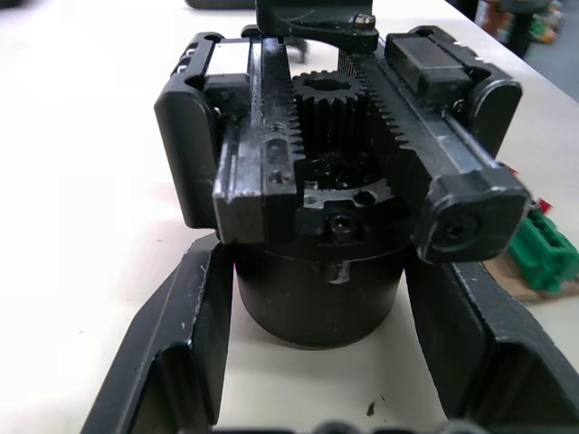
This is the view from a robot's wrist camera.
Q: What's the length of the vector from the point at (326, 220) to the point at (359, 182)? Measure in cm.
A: 1.7 centimeters
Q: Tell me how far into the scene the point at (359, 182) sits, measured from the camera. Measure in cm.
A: 7.7 centimeters
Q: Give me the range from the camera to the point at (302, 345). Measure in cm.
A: 9.5 centimeters
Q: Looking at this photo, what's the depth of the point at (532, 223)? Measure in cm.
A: 10.6 centimeters
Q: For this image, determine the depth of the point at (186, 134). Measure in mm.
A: 60 millimeters
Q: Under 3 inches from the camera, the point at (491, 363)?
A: yep
